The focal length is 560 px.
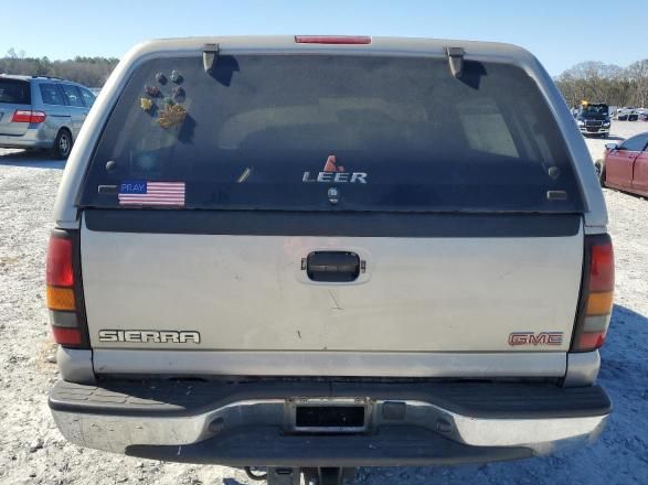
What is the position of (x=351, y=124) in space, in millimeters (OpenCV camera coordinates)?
(117, -506, 2414)

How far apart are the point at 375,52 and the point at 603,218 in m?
1.16

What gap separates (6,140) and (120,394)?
13.1 meters

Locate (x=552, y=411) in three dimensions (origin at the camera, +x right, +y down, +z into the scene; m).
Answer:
(0.87, 0.65, 2.17)

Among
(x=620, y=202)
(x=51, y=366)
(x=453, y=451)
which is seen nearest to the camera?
(x=453, y=451)

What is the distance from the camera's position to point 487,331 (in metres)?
2.22

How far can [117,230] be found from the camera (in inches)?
84.3

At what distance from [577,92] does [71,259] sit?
8627cm

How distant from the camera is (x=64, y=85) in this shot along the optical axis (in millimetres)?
14590

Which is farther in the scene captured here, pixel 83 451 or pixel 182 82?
pixel 83 451

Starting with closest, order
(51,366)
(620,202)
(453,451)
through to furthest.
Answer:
1. (453,451)
2. (51,366)
3. (620,202)

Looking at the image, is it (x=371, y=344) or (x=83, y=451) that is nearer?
(x=371, y=344)

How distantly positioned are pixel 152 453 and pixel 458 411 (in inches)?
46.7

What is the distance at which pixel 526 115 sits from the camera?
2.48 meters

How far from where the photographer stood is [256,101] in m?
2.43

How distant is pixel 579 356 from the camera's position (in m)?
2.30

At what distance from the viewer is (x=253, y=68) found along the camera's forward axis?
2430 millimetres

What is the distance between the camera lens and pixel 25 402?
11.8ft

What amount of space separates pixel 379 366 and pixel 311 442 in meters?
0.39

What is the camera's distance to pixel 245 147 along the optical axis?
2.34 meters

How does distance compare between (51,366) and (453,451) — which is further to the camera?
(51,366)

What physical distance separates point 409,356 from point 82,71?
65061 mm

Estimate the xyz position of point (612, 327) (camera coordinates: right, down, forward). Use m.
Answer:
(2.56, 0.76, 5.03)
